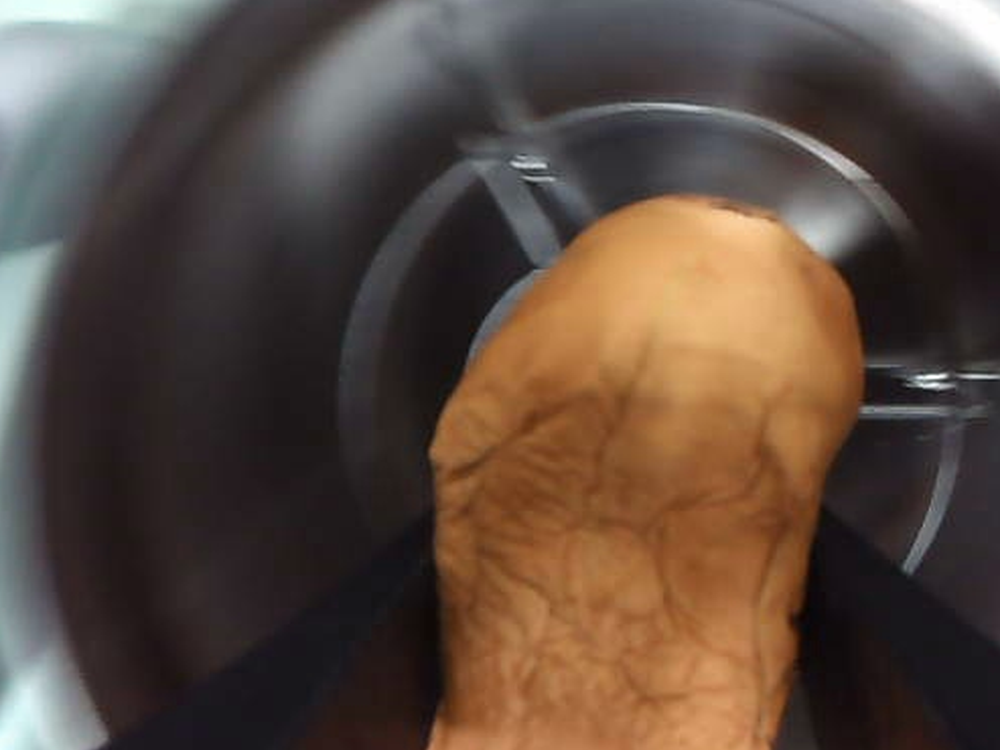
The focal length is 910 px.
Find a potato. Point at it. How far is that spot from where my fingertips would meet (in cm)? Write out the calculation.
Where the fingertips would meet: pixel (622, 532), depth ≈ 12.3 cm
Potato: pixel (639, 521), depth ≈ 9.6 cm
Forward = object depth − fingertip depth = 9.6 − 12.3 = -2.7 cm
Right of the fingertips ≈ 0.2 cm
Down from the fingertips ≈ -0.8 cm
Distance = √(forward² + right² + down²) = √((-2.7)² + 0.2² + (-0.8)²) = 2.8 cm
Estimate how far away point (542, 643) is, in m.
0.10
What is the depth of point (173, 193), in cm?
14.0
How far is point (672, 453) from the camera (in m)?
0.10
